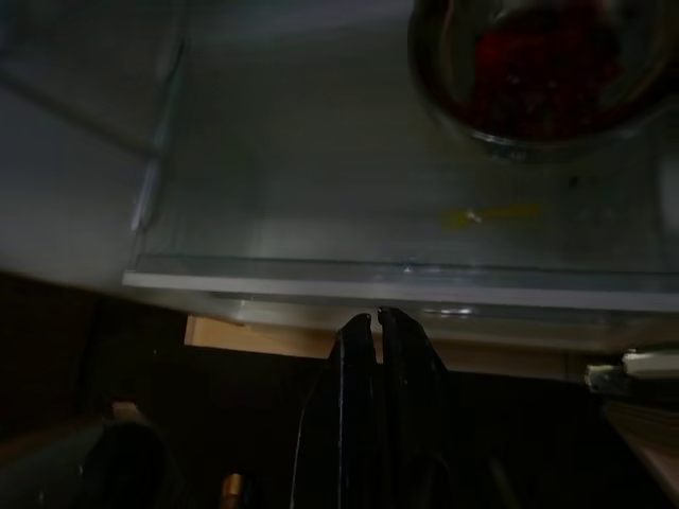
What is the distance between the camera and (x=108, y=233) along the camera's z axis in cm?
38.8

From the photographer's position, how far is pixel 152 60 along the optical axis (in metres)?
0.424

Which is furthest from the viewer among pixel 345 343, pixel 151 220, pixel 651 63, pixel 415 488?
pixel 151 220

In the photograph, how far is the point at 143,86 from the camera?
16.42 inches

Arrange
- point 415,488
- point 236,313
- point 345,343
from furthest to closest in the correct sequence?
point 236,313 → point 345,343 → point 415,488

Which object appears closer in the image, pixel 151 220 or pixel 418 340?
pixel 418 340

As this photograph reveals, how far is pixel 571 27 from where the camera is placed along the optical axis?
286 mm

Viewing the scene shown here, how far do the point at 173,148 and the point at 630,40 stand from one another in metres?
0.377

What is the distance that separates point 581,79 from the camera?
0.279 m

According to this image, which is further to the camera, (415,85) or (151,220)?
(151,220)

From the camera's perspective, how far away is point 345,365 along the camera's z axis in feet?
0.272

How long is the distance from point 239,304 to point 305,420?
57.0cm

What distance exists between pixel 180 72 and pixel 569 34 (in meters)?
0.354

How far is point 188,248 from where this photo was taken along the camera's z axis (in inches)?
15.31

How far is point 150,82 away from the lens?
42.3cm

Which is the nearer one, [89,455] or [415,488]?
[415,488]

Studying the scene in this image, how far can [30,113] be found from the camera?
32.4 centimetres

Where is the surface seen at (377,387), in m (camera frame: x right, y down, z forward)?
(0.007, 0.025, 0.079)

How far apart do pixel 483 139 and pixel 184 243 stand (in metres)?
0.269

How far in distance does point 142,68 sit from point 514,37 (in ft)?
1.098

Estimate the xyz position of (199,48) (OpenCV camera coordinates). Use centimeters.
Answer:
(-14.3, -20.7, 43.8)

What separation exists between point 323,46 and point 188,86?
0.472 ft

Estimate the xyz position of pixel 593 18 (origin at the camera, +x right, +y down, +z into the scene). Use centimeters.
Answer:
(16.5, -15.1, 27.9)
